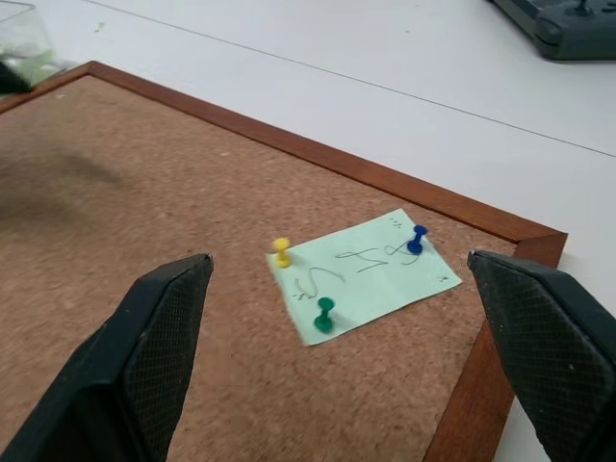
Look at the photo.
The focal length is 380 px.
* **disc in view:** no
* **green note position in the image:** 364,274
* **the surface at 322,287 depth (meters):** 0.16
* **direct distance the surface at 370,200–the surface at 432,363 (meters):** 0.09
